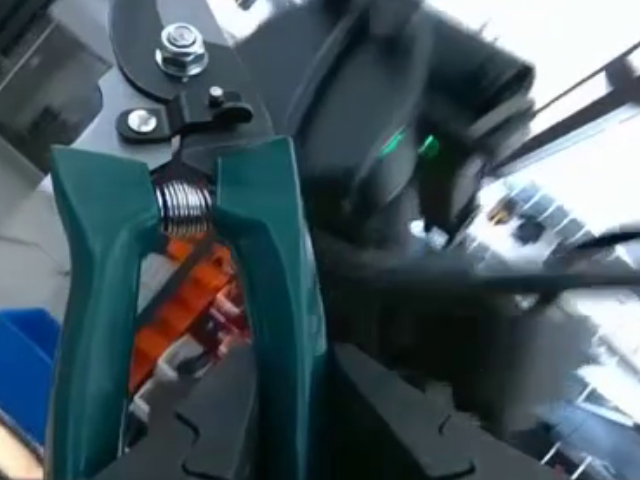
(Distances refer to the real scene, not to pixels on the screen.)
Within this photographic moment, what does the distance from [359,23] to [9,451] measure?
0.511 m

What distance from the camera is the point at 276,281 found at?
0.318 feet

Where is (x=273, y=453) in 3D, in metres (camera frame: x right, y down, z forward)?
(-0.007, 0.033, 0.086)

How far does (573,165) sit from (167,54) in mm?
3502

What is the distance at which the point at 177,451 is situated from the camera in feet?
0.203

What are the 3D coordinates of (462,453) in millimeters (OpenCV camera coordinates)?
(16, 25, 66)

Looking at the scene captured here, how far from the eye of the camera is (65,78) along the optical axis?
4292mm

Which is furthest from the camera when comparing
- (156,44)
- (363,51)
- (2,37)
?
(2,37)

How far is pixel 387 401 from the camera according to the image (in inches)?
3.15

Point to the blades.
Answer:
[170,26]

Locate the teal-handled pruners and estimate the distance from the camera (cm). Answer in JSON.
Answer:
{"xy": [181, 215], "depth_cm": 10.4}

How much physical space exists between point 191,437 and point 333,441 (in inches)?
1.34

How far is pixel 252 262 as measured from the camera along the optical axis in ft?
0.327

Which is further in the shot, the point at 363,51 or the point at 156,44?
the point at 363,51

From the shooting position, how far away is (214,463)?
0.060 meters

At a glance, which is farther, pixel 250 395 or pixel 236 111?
pixel 236 111

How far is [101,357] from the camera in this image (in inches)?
3.43

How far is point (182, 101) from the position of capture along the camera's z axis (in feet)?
0.370
